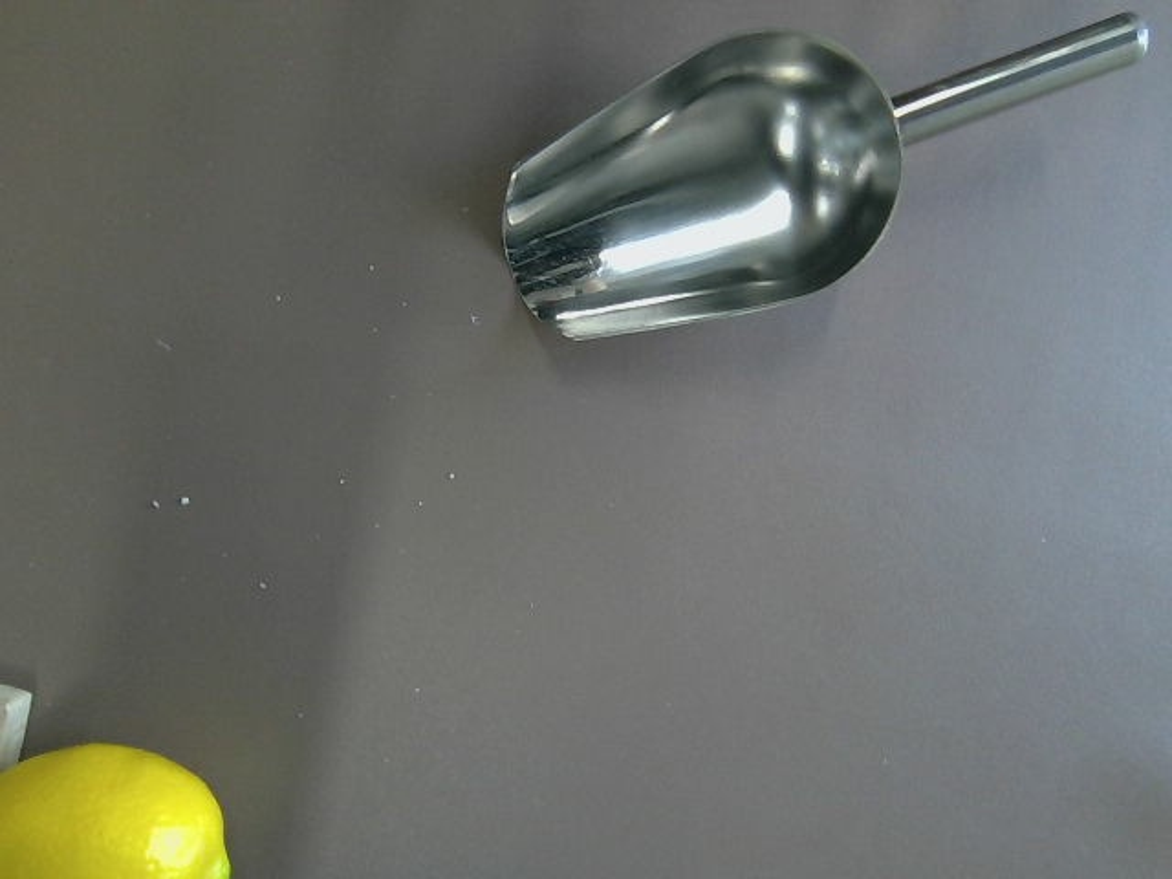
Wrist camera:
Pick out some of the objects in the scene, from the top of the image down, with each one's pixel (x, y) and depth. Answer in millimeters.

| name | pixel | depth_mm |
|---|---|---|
| metal scoop | [753, 173] | 316 |
| yellow lemon | [92, 810] | 282 |

